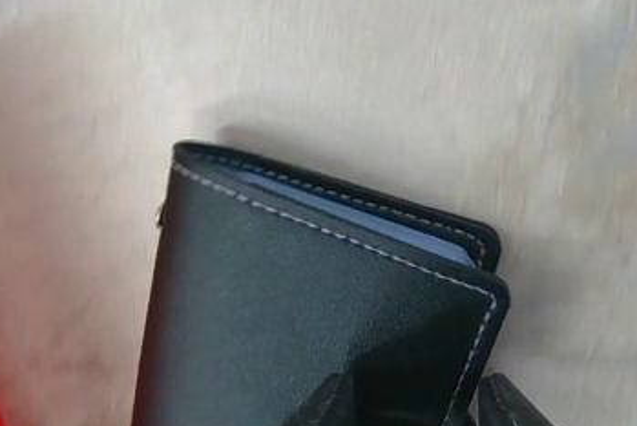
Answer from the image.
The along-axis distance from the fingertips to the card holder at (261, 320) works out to 1.1 cm.
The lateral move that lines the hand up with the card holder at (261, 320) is 3.2 cm left.
